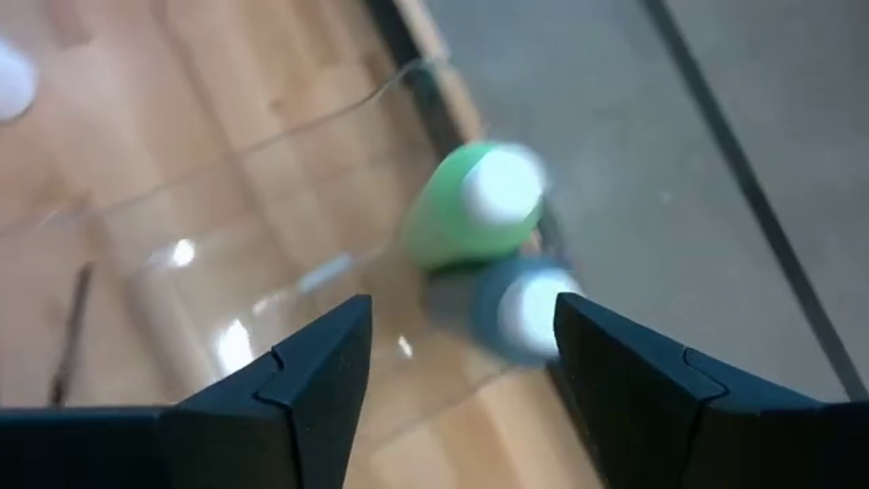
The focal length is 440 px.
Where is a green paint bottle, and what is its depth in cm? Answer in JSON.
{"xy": [471, 218], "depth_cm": 17.7}
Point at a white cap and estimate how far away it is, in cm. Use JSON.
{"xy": [505, 181], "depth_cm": 16.3}
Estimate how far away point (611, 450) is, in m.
0.08
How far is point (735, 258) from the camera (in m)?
1.34
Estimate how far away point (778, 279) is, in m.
1.36
